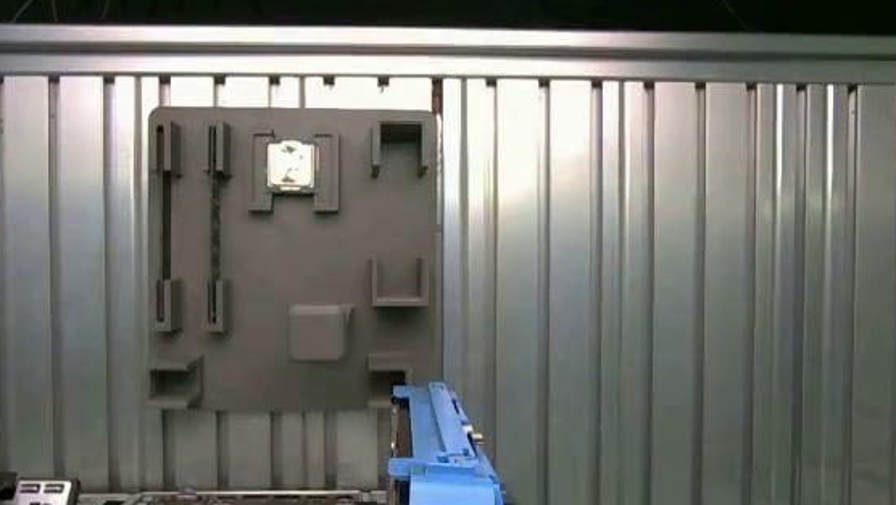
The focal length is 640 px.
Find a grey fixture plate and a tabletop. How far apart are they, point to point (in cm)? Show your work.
Grey fixture plate: pixel (290, 260), depth ≈ 46.0 cm
Tabletop: pixel (661, 294), depth ≈ 48.4 cm
Difference in the image plane ≈ 27.9 cm
Depth difference = 48.4 - 46.0 = 2.4 cm
Straight-line distance = sqrt(difference in the image plane^2 + depth difference^2) = sqrt(27.9^2 + 2.4^2) = 28.0 cm
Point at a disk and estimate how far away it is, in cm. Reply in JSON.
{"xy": [445, 494], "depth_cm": 12.8}
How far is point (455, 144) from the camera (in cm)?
47.4
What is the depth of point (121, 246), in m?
0.465
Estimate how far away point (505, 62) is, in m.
0.473
